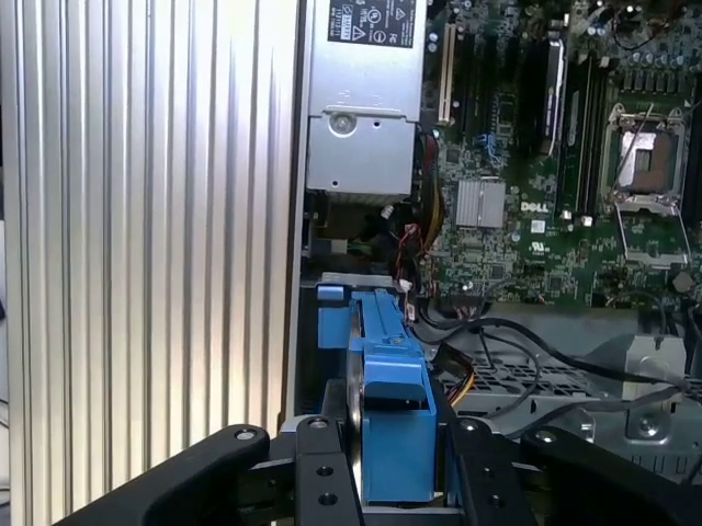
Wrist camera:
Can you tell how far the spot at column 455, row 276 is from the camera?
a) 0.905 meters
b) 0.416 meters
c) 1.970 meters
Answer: b)
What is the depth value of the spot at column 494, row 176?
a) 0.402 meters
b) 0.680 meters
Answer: a)
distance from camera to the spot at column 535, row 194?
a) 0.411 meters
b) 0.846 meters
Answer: a)
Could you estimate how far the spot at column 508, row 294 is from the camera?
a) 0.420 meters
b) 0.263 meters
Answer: a)
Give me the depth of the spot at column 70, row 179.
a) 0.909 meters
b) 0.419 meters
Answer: b)
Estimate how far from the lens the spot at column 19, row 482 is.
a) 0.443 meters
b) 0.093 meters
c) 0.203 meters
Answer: a)
